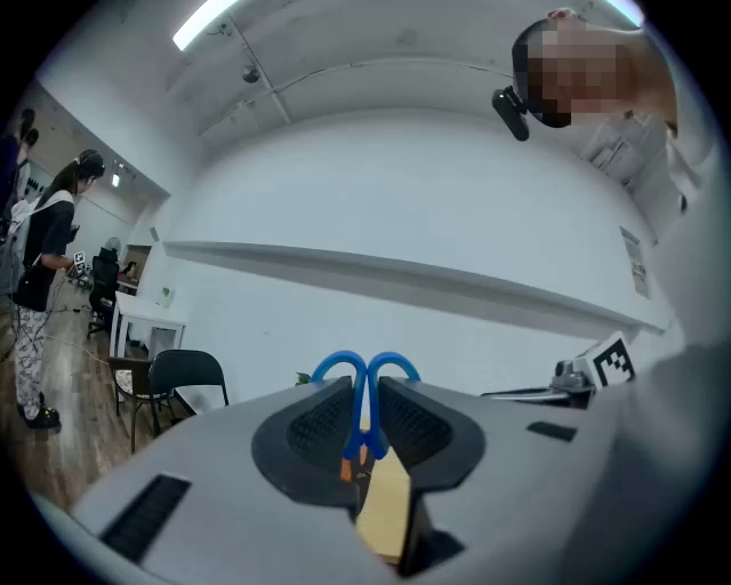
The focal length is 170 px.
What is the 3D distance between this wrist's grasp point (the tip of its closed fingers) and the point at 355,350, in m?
0.782

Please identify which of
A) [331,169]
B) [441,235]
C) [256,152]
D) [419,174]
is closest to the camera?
[441,235]

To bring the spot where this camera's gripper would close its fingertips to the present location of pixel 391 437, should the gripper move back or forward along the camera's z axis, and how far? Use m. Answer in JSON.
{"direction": "back", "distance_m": 0.020}

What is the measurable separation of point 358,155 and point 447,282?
1.026 meters

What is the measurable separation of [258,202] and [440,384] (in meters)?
1.656

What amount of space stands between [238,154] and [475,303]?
9.611ft

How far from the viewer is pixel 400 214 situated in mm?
811

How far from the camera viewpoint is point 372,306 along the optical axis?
2.940 ft

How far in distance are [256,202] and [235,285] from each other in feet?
2.125

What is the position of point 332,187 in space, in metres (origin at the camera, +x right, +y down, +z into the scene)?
(-0.202, -0.647, 0.963)

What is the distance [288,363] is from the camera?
89.4 centimetres

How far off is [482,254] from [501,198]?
1.241 ft

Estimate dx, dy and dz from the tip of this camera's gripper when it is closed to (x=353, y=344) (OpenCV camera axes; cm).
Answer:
(-7.0, 21.5, 75.0)

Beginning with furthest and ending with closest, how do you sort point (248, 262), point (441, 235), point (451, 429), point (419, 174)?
point (248, 262) → point (419, 174) → point (441, 235) → point (451, 429)

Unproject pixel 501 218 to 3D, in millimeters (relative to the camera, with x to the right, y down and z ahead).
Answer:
(681, -368, 691)

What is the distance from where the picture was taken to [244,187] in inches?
47.87

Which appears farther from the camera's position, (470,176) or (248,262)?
(248,262)

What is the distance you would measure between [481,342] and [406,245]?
610 millimetres

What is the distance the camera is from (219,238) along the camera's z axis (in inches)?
42.95

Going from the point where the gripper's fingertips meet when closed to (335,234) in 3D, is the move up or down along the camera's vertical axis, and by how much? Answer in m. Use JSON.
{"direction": "up", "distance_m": 0.352}

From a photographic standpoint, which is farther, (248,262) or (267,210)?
(248,262)

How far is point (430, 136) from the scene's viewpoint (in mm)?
902

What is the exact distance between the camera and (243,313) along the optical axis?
1.043 meters

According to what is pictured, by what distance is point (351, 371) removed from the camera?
828 millimetres

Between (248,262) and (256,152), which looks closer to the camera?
(248,262)

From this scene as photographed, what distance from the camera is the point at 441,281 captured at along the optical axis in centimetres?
86.7

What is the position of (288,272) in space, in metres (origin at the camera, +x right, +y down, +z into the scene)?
(-0.499, -0.128, 1.056)
